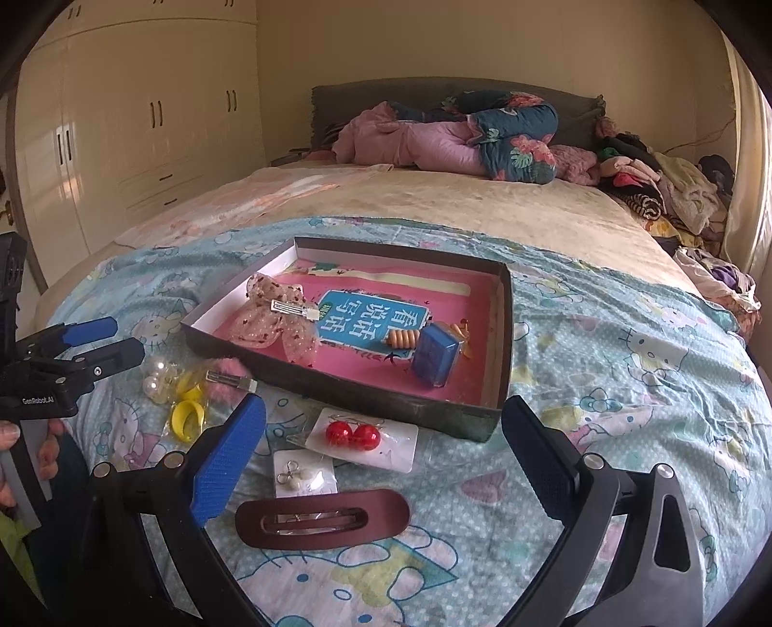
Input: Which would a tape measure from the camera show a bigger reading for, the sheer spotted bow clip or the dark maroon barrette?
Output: The sheer spotted bow clip
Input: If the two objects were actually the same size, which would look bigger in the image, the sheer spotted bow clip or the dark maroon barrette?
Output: The dark maroon barrette
